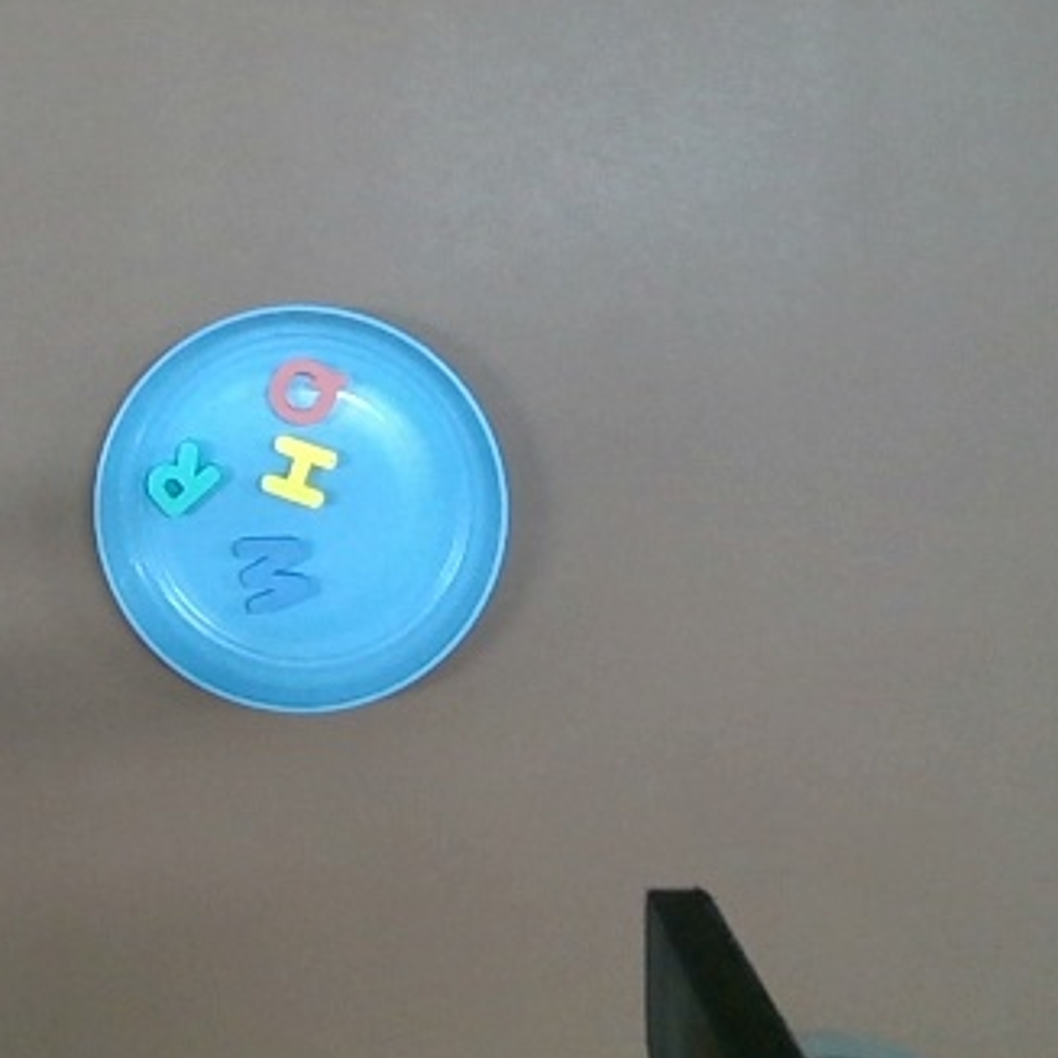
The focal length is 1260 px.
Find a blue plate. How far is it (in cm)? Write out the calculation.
Location: (422, 613)
Endpoints: (95, 509), (509, 509)
Span in the image = 509 - 95 = 414 px
Actual span ≈ 19.9 cm
Distance = focal length * actual span / span in the image = 1260 * 19.9 / 414 = 60.6 cm
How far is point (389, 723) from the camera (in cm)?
63.3
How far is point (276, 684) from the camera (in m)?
0.618
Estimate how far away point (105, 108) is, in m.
0.600
